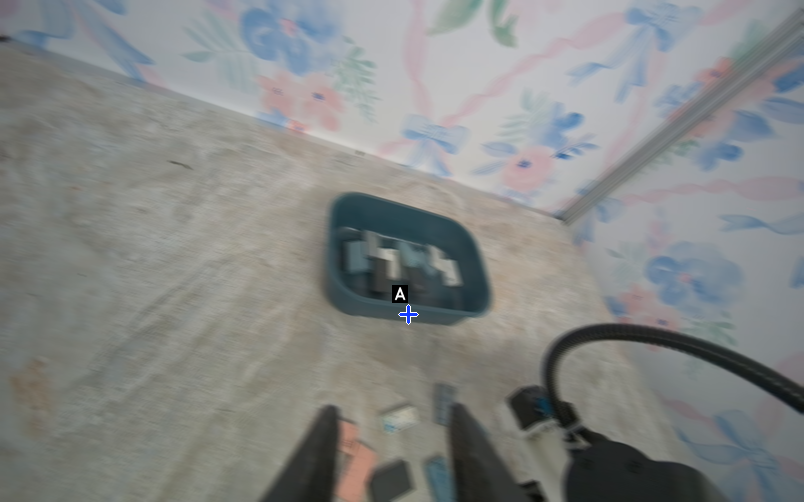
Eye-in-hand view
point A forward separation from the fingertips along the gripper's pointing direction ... 228 mm
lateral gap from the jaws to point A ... right 16 mm
